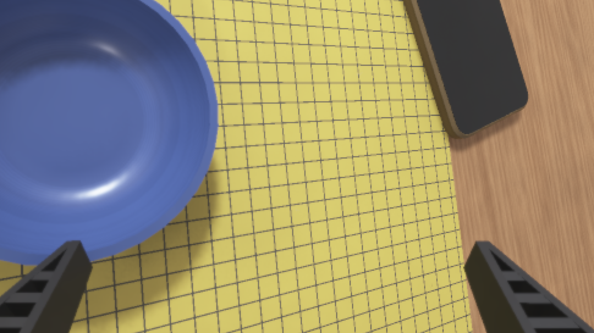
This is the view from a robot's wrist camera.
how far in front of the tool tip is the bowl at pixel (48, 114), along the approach Approximately 4cm.
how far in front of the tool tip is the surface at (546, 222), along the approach Approximately 10cm.
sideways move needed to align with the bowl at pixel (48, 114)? Left by 8cm.
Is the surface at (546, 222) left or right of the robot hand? Right.
